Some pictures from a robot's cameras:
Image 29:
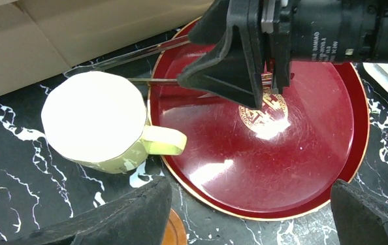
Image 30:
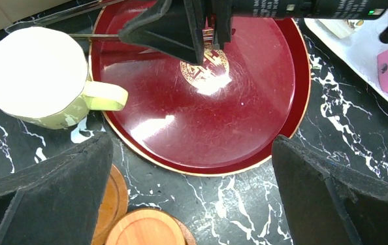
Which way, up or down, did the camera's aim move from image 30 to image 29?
Up

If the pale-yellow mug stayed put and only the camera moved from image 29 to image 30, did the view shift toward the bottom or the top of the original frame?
The bottom

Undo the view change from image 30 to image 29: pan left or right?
Right

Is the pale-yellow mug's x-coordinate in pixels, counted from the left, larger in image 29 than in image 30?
Yes

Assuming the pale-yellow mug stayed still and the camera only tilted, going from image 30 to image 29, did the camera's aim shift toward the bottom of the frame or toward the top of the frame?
Toward the top of the frame

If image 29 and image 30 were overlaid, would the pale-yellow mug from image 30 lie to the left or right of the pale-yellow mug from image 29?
Left

